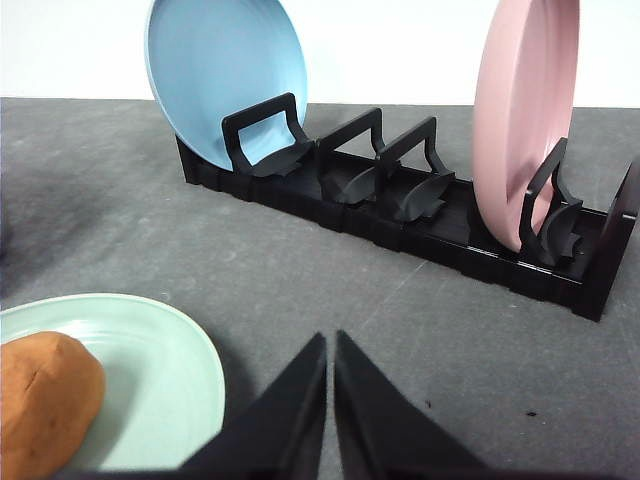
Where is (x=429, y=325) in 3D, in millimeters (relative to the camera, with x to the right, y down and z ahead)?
(66, 57, 297)

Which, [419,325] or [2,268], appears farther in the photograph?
[2,268]

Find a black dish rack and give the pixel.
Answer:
(400, 214)

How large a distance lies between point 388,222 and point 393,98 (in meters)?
0.39

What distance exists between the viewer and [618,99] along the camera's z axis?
63.7 cm

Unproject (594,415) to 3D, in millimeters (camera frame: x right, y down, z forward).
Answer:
(140, 93, 238)

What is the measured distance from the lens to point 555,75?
1.244ft

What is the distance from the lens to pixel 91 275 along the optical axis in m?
0.35

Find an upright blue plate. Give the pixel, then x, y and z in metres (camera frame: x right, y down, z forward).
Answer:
(225, 75), at (-0.106, -0.168, 0.467)

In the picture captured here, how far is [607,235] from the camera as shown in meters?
0.27

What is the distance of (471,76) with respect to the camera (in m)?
0.66

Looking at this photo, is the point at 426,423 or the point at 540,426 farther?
the point at 540,426

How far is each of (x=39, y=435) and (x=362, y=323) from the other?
18.4 centimetres

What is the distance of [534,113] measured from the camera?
377 millimetres

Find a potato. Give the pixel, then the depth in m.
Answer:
(45,405), 0.197 m

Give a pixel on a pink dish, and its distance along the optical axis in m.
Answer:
[525, 120], 0.368 m

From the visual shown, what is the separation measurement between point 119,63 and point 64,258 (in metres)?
0.48

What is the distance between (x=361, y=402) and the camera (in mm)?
86

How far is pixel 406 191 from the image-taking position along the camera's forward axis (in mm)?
437

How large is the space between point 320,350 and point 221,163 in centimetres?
36.0

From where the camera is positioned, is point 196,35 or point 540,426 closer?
point 540,426
